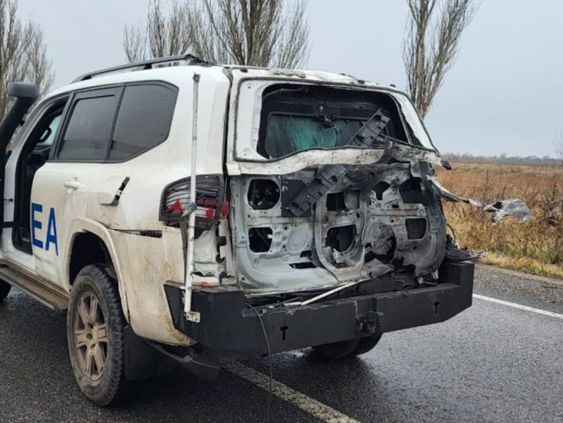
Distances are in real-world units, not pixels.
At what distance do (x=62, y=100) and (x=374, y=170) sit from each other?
8.35 feet

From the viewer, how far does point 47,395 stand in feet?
12.0

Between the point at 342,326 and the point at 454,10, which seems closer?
the point at 342,326

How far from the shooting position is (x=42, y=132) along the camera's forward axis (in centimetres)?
482

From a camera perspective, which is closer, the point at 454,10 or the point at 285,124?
the point at 285,124

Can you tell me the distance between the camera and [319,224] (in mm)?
3400

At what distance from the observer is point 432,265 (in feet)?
12.2

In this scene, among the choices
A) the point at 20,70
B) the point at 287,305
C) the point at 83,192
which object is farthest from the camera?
the point at 20,70

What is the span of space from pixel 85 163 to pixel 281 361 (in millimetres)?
1961

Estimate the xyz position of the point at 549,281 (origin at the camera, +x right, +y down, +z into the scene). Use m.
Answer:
(3.39, 0.89, 7.43)

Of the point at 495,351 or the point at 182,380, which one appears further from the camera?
the point at 495,351

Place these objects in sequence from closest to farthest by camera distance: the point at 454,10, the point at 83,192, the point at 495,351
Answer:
the point at 83,192 < the point at 495,351 < the point at 454,10

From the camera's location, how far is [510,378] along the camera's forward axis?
4.13 m

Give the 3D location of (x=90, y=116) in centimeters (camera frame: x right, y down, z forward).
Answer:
(-130, -64, 406)

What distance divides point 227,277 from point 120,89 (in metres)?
1.57

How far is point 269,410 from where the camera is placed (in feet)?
11.6

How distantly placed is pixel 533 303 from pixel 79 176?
15.8 ft

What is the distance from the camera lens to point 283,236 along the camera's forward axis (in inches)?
129

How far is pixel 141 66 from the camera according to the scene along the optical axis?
427cm

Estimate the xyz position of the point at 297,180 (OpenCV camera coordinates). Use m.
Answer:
(0.09, -0.17, 3.31)

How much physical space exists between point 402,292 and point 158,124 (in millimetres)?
1702

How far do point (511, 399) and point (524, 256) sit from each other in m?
5.68

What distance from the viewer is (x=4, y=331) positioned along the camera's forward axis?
4848 millimetres
